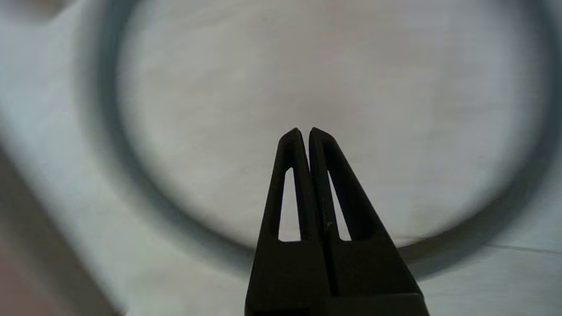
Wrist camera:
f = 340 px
Query: In three-dimensional space, how far apart are the spot at (223, 120) and the spot at (450, 180)?
A. 3.6 cm B. 15.2 cm C. 7.4 cm D. 31.2 cm
Result: B
Query: What's the range from the camera to the spot at (461, 238)?
A. 16.4 cm B. 23.8 cm C. 11.3 cm D. 34.6 cm
Result: B
Query: Compare the depth of the spot at (422, 147) and the spot at (18, 203); which is closer to the camera?
A. the spot at (18, 203) B. the spot at (422, 147)
Result: B
Query: Tell me how far into the scene the spot at (55, 270) sits, measured from the camera.
A. 105.2 cm B. 70.6 cm C. 47.4 cm D. 31.9 cm
Result: D
Query: Straight-line distance, the spot at (55, 270) to the spot at (461, 238)?
A. 24.8 cm B. 36.2 cm C. 52.8 cm
Result: B
Query: does the camera sit more than 40 cm from the spot at (450, 180)
A. Yes B. No
Result: B
Query: Does the spot at (116, 177) sit beyond the 70 cm mark from the camera?
A. No B. Yes
Result: A
